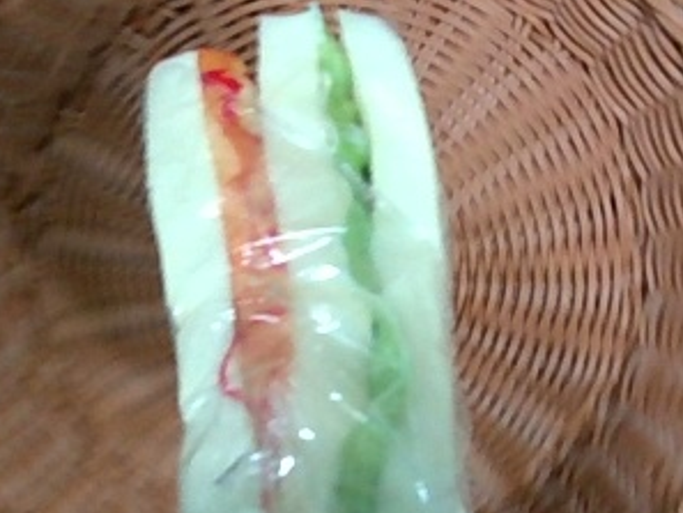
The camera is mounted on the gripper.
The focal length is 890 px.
Question: Looking at this photo, what's the depth of the sandwich seen at <304, 366> in cm?
Answer: Close to 13.1 cm.

Question: How far would I have to move to get from the sandwich seen at <304, 366> to point <661, 470> in a straight line in cm?
Answer: Around 19.7 cm.

Question: How far away does point <201, 383> sit from the point where this was shot in cm?
Answer: Around 13.4 cm.

Question: Depth estimate for the basket seen at <619, 208>, please. Answer in cm.
Answer: Somewhere near 29.6 cm.

